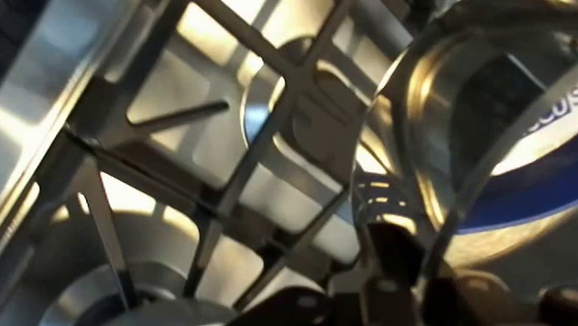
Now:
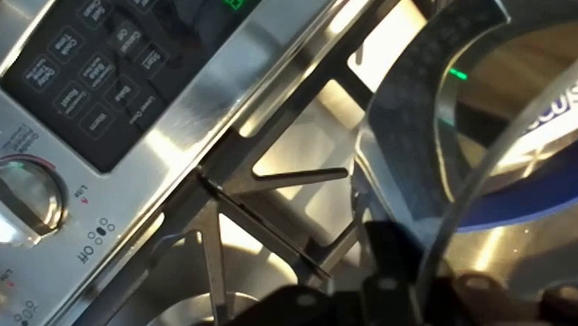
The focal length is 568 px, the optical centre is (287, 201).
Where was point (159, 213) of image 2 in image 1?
[33, 183]
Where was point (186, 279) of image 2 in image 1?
[79, 254]
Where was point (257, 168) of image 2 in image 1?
[131, 114]
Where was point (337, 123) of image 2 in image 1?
[204, 57]
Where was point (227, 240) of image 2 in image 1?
[115, 201]
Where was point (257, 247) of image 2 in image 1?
[150, 204]
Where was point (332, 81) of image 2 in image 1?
[189, 7]
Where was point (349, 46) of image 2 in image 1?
out of view
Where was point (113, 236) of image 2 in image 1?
out of view
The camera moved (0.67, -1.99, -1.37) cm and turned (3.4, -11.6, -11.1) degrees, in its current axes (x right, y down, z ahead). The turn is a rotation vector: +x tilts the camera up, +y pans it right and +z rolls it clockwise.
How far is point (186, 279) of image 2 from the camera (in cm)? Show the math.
Match in image 1: (79, 254)
Lens distortion: small
With the camera's turn undone = (79, 254) rotated by (-3.4, 11.6, 11.1) degrees = (192, 256)
Parallax in y = 256 - 279 = -23 px
Pixels from centre = 256 - 201 = 55 px
Depth = (focal length × move down - pixels from centre × move ahead) / parallax = (568 × (-1.99) - 55 × (-1.37)) / (-23) = (-1130.32 - (-75.35)) / (-23) = -1054.97 / (-23) = 45.9 cm
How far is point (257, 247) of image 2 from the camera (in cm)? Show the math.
Match in image 1: (150, 204)
Lens distortion: small
With the camera's turn undone = (150, 204) rotated by (-3.4, 11.6, 11.1) degrees = (266, 222)
Parallax in y = 222 - 247 = -25 px
Pixels from centre = 222 - 201 = 21 px
Depth = (focal length × move down - pixels from centre × move ahead) / parallax = (568 × (-1.99) - 21 × (-1.37)) / (-25) = (-1130.32 - (-28.77)) / (-25) = -1101.55 / (-25) = 44.1 cm
